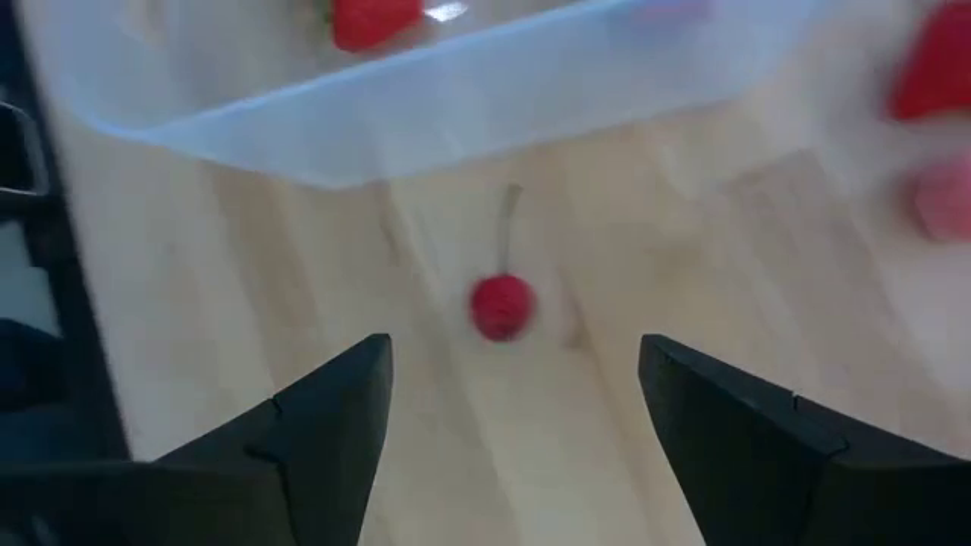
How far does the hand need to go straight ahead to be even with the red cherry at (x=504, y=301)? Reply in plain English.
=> Around 59 mm to go.
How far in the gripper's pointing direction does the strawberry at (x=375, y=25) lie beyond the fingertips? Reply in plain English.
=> Roughly 88 mm ahead of the tips.
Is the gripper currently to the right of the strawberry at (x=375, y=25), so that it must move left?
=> Yes.
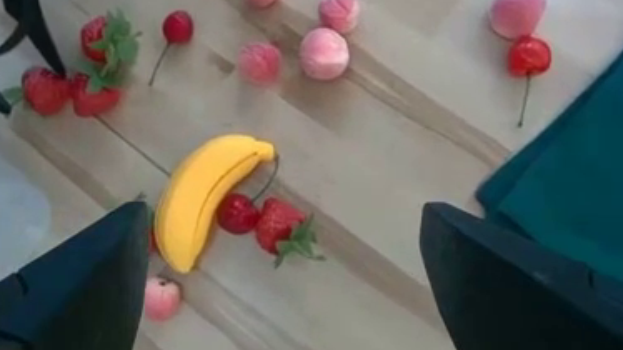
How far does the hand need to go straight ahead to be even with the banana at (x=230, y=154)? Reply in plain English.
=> Around 213 mm to go.
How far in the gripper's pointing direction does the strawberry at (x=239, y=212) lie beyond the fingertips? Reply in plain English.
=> Roughly 199 mm ahead of the tips.
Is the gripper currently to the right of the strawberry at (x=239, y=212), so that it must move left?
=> Yes.
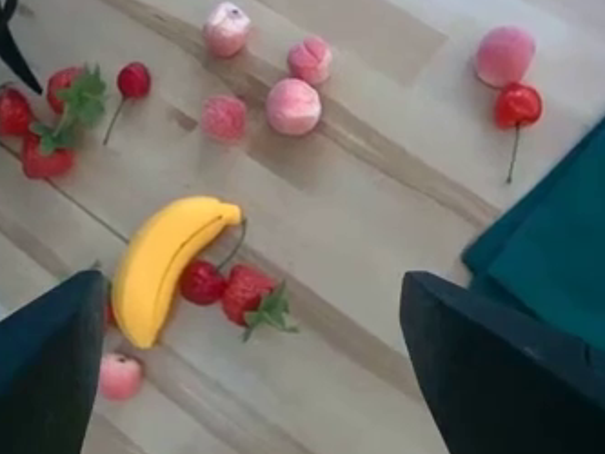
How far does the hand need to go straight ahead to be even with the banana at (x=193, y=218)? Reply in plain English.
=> Around 213 mm to go.
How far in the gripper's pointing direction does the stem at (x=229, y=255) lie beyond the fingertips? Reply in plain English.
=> Roughly 224 mm ahead of the tips.
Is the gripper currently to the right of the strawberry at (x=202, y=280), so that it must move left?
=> Yes.
